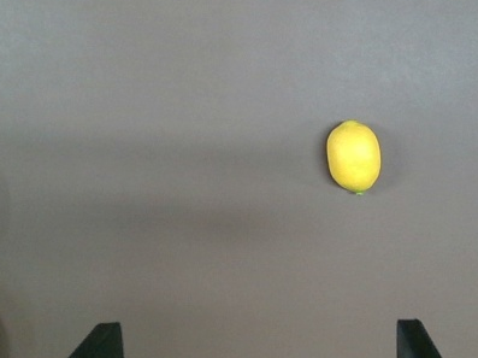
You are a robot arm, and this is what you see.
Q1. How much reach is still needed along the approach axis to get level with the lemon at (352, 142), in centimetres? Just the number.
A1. 38.8

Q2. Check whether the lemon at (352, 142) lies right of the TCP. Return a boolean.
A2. True

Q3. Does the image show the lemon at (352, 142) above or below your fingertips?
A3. Above

